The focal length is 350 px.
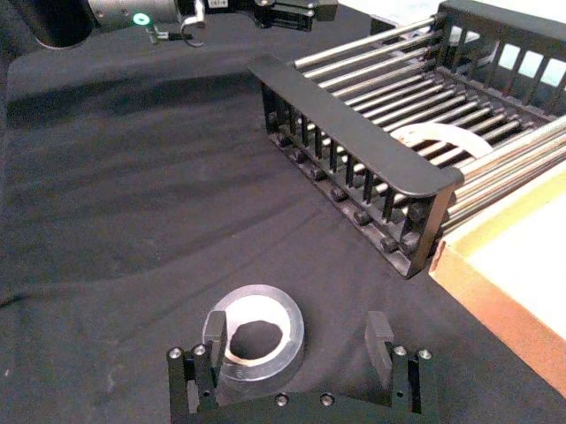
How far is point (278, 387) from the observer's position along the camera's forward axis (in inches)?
7.80

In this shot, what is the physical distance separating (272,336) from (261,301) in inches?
1.01

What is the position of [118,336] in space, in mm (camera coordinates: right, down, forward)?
(-113, 81, 235)

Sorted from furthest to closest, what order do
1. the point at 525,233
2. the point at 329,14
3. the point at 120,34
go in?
the point at 120,34 → the point at 329,14 → the point at 525,233

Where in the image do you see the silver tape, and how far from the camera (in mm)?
(257, 339), 223 mm

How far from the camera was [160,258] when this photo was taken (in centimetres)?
27.8

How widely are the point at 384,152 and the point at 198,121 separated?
0.283m

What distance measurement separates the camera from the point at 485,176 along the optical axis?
0.704 ft

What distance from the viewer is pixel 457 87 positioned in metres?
0.388

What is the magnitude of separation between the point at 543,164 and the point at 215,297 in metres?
0.255

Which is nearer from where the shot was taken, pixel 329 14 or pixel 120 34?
pixel 329 14

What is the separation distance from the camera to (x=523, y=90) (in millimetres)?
362

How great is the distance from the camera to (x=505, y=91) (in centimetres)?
35.6

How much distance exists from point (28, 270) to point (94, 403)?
0.141 m

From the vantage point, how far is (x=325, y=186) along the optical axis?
0.309 m

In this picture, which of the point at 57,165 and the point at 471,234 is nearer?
the point at 471,234

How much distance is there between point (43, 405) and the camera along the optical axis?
0.681ft

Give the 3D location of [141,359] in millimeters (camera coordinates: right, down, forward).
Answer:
(-91, 92, 221)
